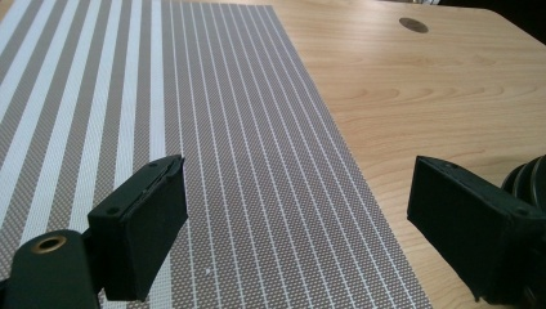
### Could you estimate how far pixel 506,119 is from the camera?
[1] 15.6 centimetres
[2] 3.7 centimetres
[3] 7.6 centimetres
[4] 32.3 centimetres
[4]

### Quick one: depth of pixel 323,48?
[1] 53.2 centimetres
[2] 35.2 centimetres
[2]

### Work out how far pixel 26,147 is from the camera's viewpoint.
[1] 4.2 centimetres
[2] 9.0 centimetres
[3] 2.0 centimetres
[4] 19.3 centimetres
[4]

### Out of pixel 50,58 and pixel 310,218, which one is the farther away?
[1] pixel 50,58
[2] pixel 310,218
[1]

